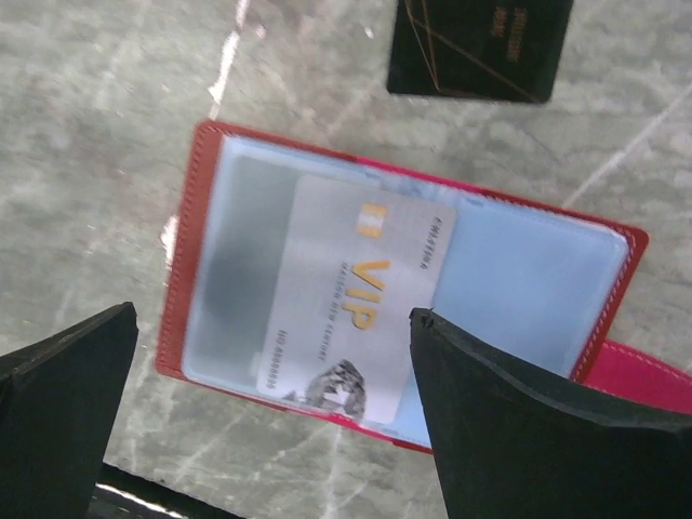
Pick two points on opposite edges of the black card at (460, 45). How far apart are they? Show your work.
Actual span ~ 5.4 cm
Endpoints: (392, 41), (561, 53)
Apparent span = sqrt((561 - 392)**2 + (53 - 41)**2) = 169 px
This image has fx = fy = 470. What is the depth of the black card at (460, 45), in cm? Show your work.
Depth = focal length * actual span / apparent span = 470 * 5.4 / 169 = 15.0 cm
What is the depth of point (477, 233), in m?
0.160
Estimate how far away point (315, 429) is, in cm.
19.5
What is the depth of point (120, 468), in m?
0.213
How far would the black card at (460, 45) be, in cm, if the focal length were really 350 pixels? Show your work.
Depth = focal length * actual span / apparent span = 350 * 5.4 / 169 = 11.2 cm
